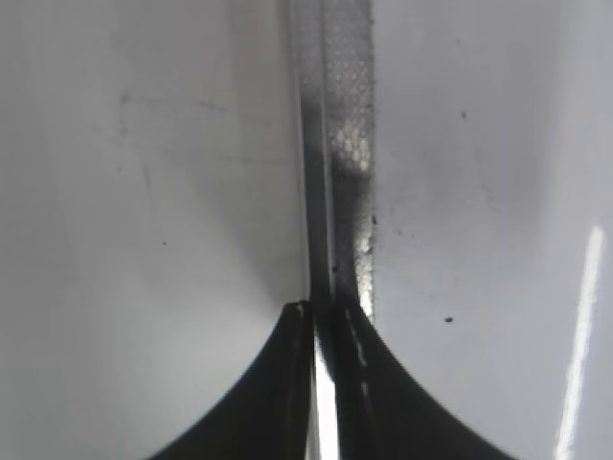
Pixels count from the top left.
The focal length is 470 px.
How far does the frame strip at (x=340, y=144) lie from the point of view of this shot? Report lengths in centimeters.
Around 10.2 centimeters.
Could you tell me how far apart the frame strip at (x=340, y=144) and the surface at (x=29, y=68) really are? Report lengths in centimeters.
Around 6.8 centimeters.
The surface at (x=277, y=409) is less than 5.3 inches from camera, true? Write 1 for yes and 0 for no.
1
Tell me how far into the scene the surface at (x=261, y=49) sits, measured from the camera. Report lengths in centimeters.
Around 9.7 centimeters.
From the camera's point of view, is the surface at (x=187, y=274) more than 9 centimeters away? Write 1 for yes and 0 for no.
1
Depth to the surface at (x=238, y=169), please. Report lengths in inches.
Around 4.2 inches.
